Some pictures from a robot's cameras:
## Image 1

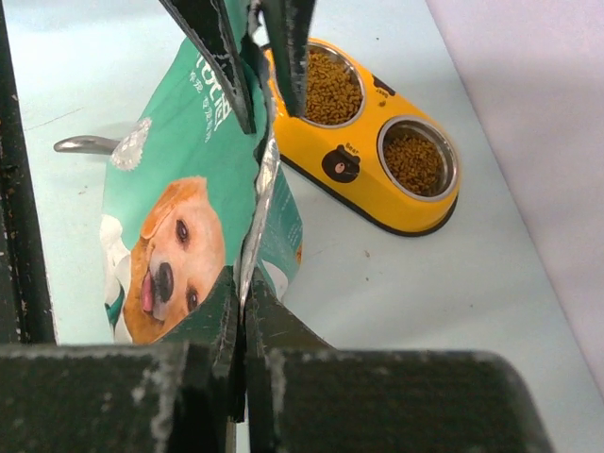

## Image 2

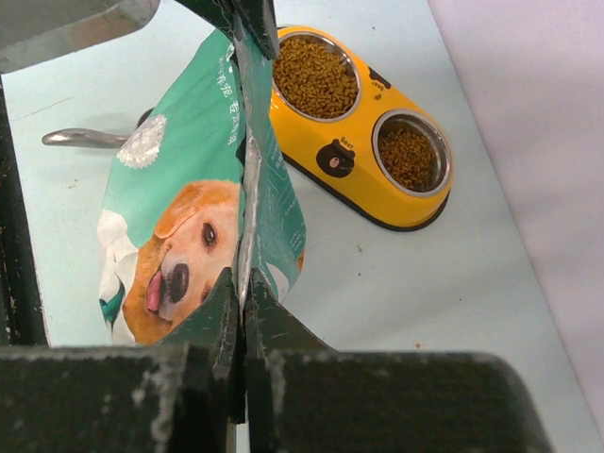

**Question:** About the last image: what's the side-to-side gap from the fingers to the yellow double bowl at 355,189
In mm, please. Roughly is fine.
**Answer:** Right 151 millimeters.

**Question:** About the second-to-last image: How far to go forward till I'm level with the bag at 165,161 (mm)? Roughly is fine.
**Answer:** 106 millimeters.

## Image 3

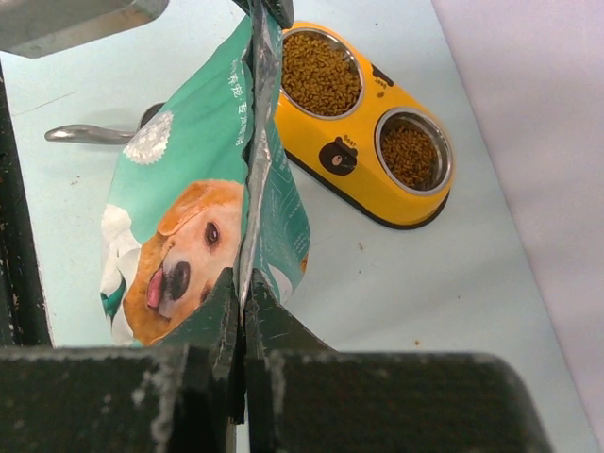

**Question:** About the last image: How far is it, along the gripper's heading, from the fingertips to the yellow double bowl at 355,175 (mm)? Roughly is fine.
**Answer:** 318 millimeters.

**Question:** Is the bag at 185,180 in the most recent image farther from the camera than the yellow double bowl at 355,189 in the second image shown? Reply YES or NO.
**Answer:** NO.

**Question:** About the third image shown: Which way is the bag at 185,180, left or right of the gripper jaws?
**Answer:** Left.

